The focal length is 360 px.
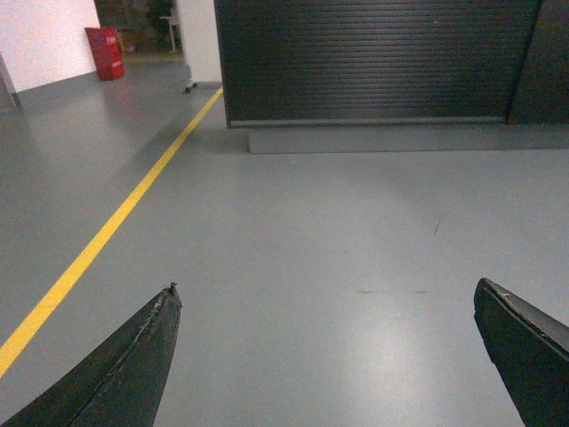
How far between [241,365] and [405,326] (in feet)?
1.221

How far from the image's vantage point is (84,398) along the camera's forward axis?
6.4 centimetres

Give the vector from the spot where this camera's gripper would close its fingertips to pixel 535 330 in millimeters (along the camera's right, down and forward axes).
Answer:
(43, 1, -24)

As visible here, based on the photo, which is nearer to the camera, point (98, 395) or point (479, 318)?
point (98, 395)

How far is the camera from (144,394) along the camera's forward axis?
81 mm

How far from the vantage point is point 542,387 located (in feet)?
0.247

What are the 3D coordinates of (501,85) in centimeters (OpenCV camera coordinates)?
(94.9, -62.0, 160.8)

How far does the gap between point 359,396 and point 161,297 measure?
68.3 cm

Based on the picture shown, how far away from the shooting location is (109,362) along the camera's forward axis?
0.071m

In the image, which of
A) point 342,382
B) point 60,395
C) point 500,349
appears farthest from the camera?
point 342,382

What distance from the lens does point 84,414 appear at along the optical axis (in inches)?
2.46

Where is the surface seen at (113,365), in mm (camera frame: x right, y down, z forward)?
(-36, 29, 71)

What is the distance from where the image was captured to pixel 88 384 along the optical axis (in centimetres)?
6.6

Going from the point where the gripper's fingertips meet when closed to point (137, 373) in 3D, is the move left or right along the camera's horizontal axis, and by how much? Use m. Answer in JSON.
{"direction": "left", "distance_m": 0.042}

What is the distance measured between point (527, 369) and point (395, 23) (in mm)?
1697

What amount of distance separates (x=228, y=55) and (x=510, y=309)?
1.687m

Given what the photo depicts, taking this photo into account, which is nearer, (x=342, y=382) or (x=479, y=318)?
(x=479, y=318)

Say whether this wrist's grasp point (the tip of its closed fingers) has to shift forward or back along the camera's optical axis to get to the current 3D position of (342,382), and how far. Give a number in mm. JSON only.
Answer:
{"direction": "forward", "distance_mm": 600}

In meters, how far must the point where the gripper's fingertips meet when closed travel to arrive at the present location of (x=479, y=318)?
0.042

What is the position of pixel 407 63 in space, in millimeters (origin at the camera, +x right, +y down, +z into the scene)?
(508, -702, 1571)

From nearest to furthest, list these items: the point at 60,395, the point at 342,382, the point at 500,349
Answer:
1. the point at 60,395
2. the point at 500,349
3. the point at 342,382

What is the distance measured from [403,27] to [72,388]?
174.3 centimetres

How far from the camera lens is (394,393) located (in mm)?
681

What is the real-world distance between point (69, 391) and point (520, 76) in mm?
1947

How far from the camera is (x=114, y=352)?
7.4 cm

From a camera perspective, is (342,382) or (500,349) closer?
(500,349)

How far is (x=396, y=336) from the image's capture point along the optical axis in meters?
0.783
